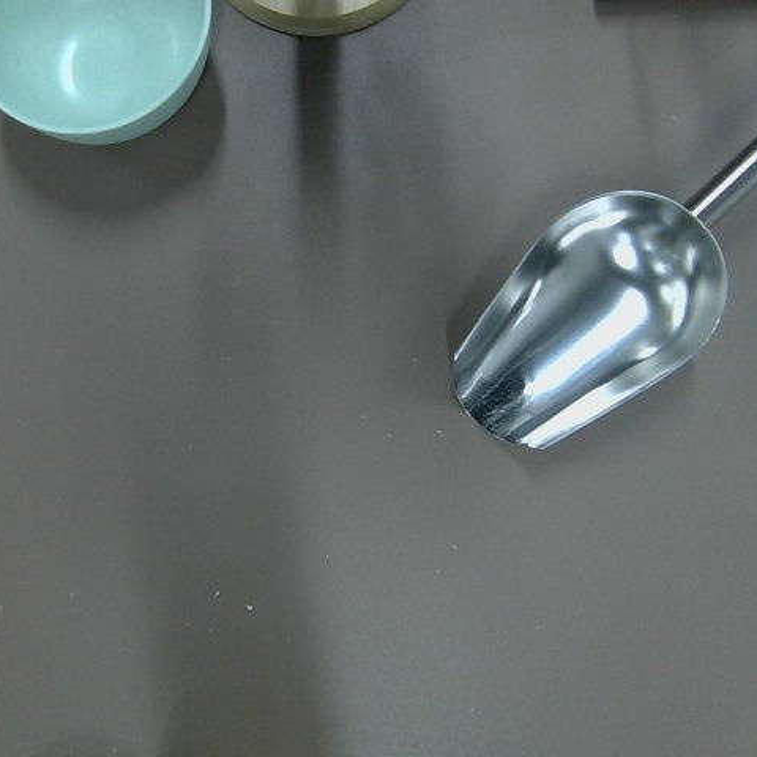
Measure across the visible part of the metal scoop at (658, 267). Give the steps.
Actual size ≈ 9.0 cm
Edges: (612, 192), (704, 342)
Size in the image = √((704 - 612)² + (342 - 192)²) = 176 px
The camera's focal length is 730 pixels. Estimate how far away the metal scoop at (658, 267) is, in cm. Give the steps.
Distance = focal length × actual size / size in the image = 730 × 9.0 / 176 = 37.3 cm
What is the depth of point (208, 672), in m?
0.400
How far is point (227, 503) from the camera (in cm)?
40.8
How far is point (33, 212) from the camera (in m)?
0.430
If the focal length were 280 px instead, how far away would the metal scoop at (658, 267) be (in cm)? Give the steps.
Distance = focal length × actual size / size in the image = 280 × 9.0 / 176 = 14.3 cm
